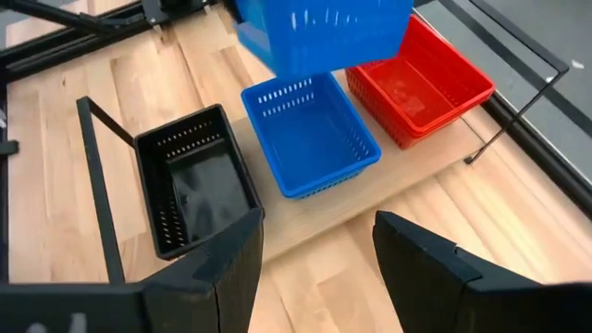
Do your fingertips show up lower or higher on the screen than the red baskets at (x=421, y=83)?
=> lower
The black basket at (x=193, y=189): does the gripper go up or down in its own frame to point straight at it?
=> down
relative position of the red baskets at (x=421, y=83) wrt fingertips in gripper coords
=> 17.1 centimeters right / 2.2 centimeters up / 34.5 centimeters forward
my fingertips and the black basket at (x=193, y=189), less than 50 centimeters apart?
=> yes
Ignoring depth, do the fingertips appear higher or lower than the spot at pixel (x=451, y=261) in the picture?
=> higher
